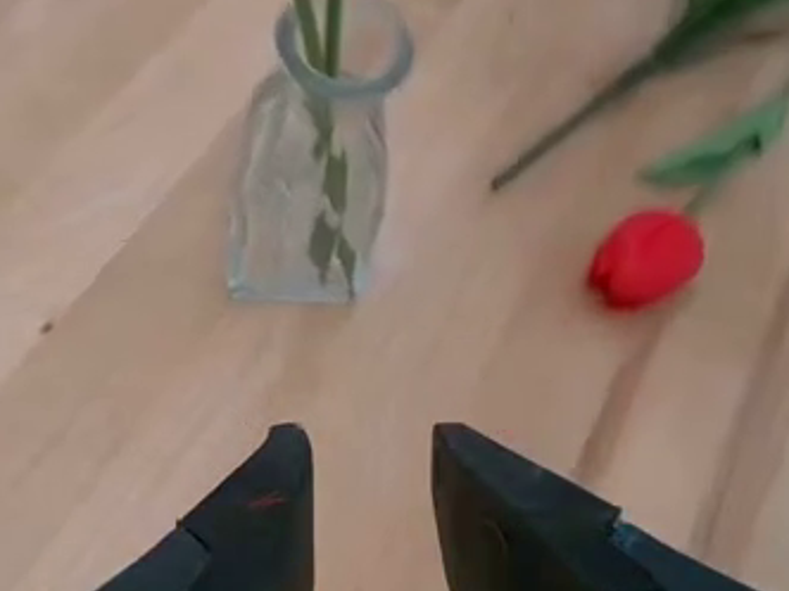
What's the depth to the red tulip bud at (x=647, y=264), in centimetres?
29.8 cm or so.
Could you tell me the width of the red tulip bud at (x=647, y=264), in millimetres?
Close to 46 mm.
